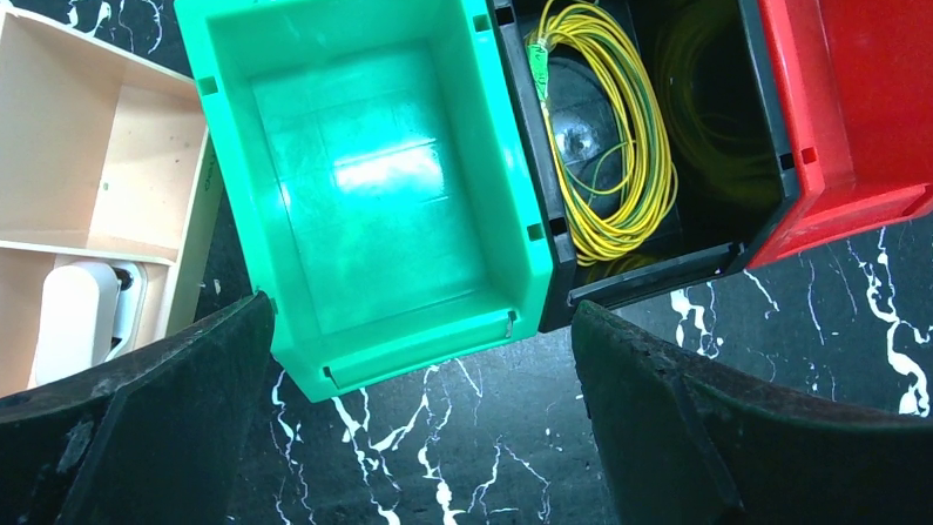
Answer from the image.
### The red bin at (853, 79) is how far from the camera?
30.1 centimetres

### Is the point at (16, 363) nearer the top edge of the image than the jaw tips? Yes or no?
No

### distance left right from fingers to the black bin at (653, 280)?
11.9 centimetres to the right

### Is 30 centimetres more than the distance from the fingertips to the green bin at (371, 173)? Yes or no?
Yes

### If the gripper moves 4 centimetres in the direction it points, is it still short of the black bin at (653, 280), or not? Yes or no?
Yes

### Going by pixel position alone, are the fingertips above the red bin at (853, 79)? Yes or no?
No

